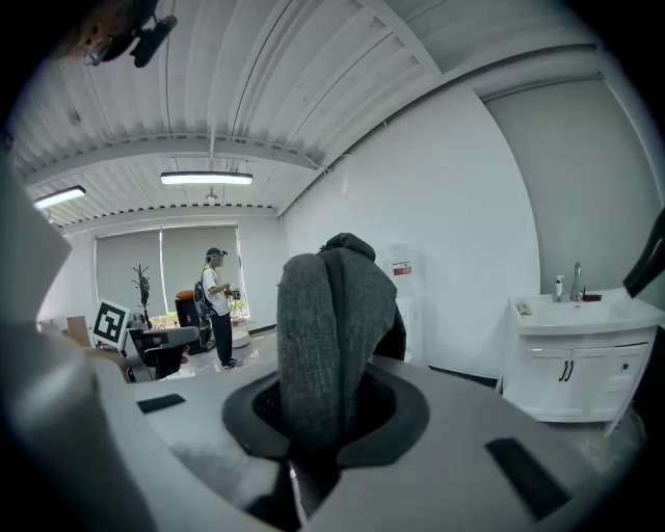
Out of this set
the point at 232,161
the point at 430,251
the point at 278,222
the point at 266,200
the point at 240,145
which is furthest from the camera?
the point at 278,222

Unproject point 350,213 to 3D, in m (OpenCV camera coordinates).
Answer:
(0.228, -0.758, 1.927)

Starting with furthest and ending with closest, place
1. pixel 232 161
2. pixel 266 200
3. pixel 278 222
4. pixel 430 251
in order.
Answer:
pixel 278 222 → pixel 266 200 → pixel 232 161 → pixel 430 251

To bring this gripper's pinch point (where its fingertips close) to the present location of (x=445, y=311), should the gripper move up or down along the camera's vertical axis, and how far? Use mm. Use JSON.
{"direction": "down", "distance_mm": 278}

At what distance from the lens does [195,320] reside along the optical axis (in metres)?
2.209

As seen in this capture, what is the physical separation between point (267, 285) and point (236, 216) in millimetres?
1667

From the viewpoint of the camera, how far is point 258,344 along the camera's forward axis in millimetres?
2572

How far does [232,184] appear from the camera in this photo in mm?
2167

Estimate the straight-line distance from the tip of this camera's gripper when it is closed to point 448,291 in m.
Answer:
1.422

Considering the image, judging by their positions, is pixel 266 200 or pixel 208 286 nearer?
pixel 208 286

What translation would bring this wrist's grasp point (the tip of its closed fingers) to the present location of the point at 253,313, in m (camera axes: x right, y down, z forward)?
(-1.717, 0.822, 3.024)

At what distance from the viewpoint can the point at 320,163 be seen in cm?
203.1

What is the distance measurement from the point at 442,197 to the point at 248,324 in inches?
148.96

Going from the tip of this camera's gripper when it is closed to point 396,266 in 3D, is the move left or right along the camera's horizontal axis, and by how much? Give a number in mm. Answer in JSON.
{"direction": "right", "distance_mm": 526}

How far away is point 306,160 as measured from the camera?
6.341 feet

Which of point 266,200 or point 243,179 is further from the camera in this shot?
point 266,200

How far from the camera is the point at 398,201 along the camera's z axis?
4.588 ft

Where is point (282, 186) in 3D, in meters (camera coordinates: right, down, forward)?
(-0.934, -1.592, 2.607)

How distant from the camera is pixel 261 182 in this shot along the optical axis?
2.336 m

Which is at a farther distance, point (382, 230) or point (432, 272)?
point (382, 230)

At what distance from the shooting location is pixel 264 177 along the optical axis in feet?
7.260

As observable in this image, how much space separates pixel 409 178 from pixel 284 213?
119.01 inches

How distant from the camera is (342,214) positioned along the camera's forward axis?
2.047 m

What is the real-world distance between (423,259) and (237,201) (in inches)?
132.59

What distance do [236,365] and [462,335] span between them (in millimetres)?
2700

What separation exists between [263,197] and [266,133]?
5.392ft

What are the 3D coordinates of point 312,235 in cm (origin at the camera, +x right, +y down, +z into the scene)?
(-35.9, -65.4, 268.1)
